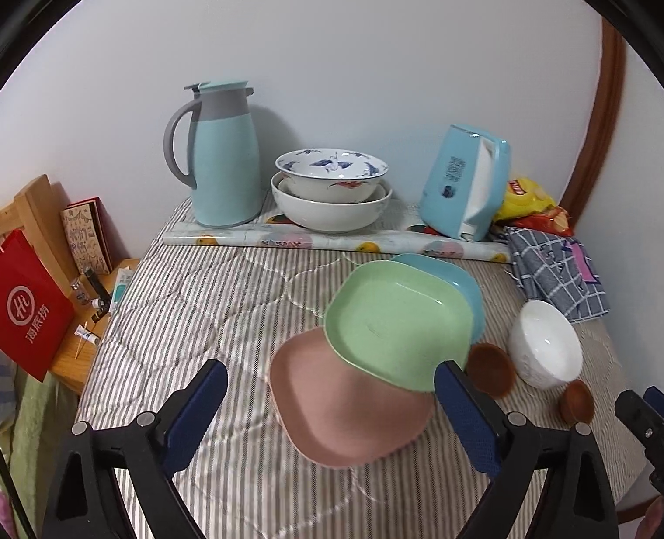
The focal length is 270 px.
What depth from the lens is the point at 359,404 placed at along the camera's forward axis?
0.237 m

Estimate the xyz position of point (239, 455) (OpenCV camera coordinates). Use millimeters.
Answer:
(-85, 168, 191)

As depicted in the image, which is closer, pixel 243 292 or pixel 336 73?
pixel 243 292

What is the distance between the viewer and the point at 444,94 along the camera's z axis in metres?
0.412

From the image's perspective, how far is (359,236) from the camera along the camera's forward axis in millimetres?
410

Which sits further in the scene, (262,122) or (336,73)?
(262,122)

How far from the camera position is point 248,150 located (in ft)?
1.244

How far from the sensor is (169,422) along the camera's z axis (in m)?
0.060

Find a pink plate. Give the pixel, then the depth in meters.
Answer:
[347, 415], 0.229 meters

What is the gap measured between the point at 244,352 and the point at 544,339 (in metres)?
0.393

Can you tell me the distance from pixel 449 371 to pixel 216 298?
0.302m

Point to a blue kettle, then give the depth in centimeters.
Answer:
[467, 181], 38.6 centimeters

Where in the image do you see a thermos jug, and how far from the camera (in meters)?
(222, 154), 0.351 meters

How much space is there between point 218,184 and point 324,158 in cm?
20.6

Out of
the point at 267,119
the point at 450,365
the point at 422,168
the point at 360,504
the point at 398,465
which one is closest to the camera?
the point at 450,365

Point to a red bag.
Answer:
(20,303)

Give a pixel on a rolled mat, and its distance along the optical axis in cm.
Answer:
(335,240), 39.5 cm

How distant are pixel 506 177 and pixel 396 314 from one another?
269 mm

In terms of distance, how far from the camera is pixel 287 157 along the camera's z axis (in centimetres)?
43.8

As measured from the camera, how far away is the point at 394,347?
0.844 ft

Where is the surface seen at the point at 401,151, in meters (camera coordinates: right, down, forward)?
(0.139, -0.241, 0.497)

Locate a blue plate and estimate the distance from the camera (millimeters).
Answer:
(462,281), 353 millimeters

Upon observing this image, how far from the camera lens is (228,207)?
407 millimetres
